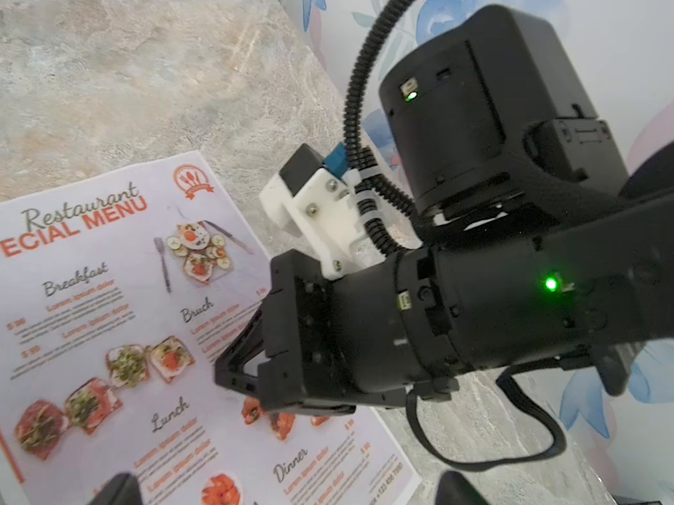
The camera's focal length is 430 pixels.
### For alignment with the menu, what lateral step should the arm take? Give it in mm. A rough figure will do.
128 to the left

